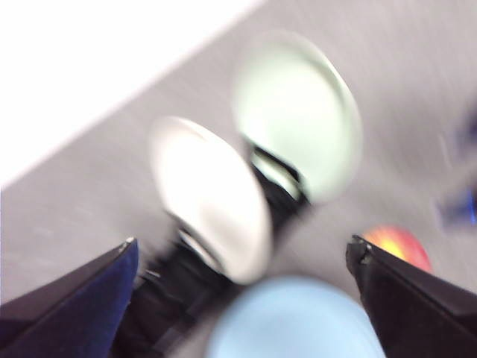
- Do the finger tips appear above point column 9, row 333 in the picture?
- Yes.
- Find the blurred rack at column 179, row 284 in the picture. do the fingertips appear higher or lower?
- In the picture, the fingertips appear higher than the blurred rack at column 179, row 284.
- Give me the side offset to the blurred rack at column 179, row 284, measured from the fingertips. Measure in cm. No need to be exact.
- Probably 2cm left.
